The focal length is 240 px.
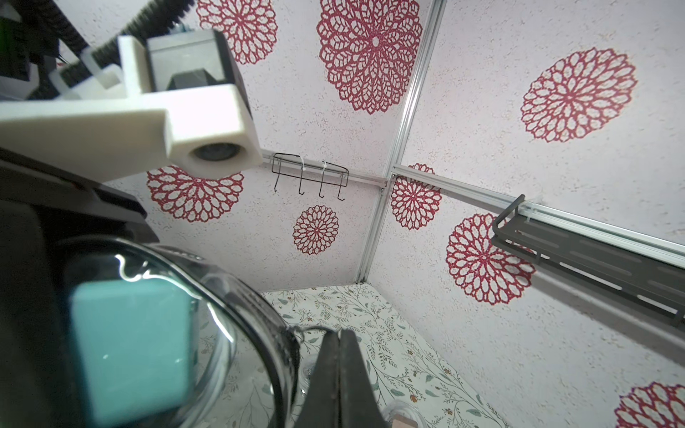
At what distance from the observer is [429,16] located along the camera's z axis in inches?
30.46

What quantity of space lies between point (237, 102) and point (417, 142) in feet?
2.631

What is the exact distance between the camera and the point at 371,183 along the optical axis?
838mm

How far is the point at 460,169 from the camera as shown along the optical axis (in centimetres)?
67.2

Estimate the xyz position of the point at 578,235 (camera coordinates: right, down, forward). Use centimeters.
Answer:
(44.2, 4.4, 44.1)

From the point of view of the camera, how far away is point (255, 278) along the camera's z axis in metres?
0.757

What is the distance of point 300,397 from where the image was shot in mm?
439

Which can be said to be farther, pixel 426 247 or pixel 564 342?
pixel 426 247

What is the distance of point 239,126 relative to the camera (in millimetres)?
86

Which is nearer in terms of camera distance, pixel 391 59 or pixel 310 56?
pixel 310 56

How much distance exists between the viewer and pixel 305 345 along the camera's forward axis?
56.0 centimetres

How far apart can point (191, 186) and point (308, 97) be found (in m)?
0.377

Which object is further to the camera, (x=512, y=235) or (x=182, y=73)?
(x=512, y=235)

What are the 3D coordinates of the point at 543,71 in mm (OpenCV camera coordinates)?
(453, -287, 529)

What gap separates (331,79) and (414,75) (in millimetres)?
310

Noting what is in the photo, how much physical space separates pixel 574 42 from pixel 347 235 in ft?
2.393

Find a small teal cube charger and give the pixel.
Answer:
(129, 347)

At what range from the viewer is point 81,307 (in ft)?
0.227
